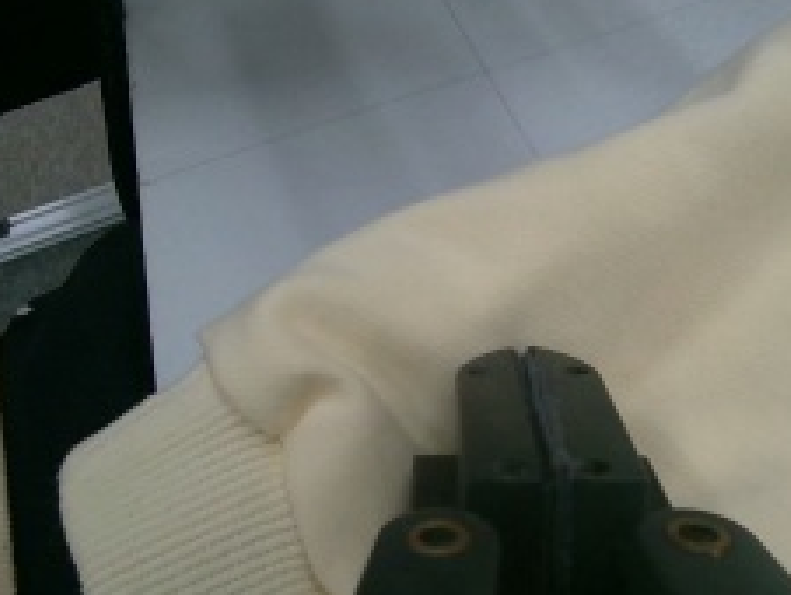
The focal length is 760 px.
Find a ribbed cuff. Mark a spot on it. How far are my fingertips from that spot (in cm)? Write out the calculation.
Where the fingertips would meet: pixel (510, 414), depth ~ 11.2 cm
Ribbed cuff: pixel (183, 533), depth ~ 12.4 cm
Forward = object depth - fingertip depth = 12.4 - 11.2 = 1.2 cm
Right of the fingertips ~ -5.2 cm
Down from the fingertips ~ 2.0 cm
Distance = sqrt(forward**2 + right**2 + down**2) = sqrt(1.2**2 + (-5.2)**2 + 2.0**2) = 5.7 cm
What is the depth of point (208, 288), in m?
0.196
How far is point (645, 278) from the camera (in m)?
0.158
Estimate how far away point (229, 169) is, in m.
0.220
